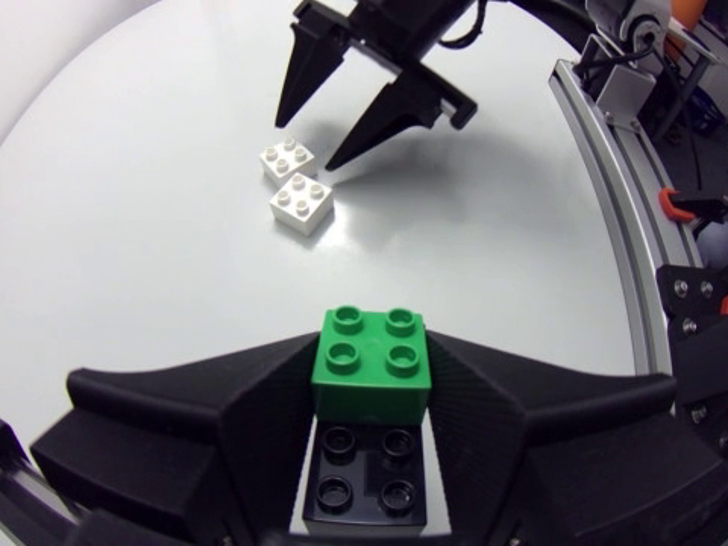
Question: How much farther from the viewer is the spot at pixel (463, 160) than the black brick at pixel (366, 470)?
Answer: 18.2 centimeters.

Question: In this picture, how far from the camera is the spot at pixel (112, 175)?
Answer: 25.9 centimeters.

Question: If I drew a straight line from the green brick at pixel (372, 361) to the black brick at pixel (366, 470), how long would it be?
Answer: 3.1 centimeters.

